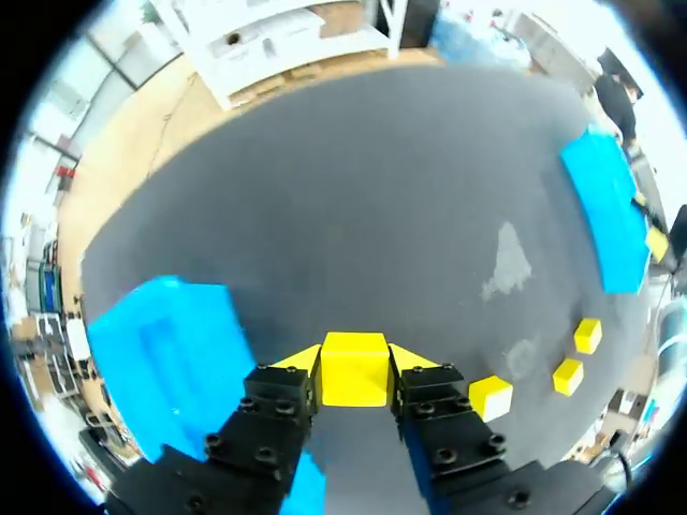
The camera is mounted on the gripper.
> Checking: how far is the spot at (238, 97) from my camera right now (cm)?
94.5 cm
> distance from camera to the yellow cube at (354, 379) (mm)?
107 mm
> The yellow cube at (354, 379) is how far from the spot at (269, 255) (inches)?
4.5 in
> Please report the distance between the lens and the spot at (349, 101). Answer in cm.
18.4 cm
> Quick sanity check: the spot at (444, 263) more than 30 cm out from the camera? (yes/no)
No
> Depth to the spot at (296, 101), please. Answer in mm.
183 mm
